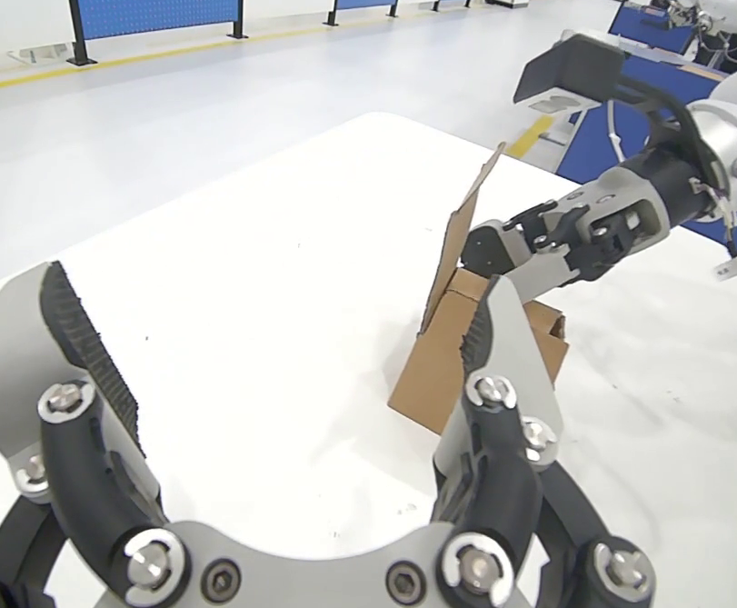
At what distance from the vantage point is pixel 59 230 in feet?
4.336

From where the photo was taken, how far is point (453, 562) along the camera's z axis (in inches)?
2.41

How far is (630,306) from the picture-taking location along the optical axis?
18.79 inches

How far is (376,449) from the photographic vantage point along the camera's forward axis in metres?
0.294

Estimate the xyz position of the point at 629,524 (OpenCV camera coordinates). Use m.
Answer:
(0.167, 0.141, 0.299)

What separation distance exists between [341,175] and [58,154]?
1732 mm

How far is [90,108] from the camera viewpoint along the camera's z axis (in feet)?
6.484

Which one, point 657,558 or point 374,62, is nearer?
point 657,558

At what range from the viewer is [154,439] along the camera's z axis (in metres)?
0.257

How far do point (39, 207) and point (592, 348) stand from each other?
1718mm

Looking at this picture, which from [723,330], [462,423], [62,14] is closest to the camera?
[462,423]

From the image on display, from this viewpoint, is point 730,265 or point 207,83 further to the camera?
point 207,83

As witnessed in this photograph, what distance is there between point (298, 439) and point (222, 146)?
198.3 cm

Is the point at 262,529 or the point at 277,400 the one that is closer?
the point at 262,529

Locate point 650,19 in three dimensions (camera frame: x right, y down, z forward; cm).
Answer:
(158.5, -159.0, 244.2)

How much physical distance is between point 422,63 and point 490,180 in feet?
12.053

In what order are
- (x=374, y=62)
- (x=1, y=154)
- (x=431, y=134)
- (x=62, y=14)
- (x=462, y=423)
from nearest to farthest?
1. (x=462, y=423)
2. (x=431, y=134)
3. (x=1, y=154)
4. (x=62, y=14)
5. (x=374, y=62)

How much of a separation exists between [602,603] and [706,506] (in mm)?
332

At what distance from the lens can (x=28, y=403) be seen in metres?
0.070

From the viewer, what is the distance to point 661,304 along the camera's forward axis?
0.492 m

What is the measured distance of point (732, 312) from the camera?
51.4 centimetres

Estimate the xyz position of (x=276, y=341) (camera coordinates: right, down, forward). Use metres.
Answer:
(-0.072, 0.029, 0.338)

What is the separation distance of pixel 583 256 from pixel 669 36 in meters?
2.881
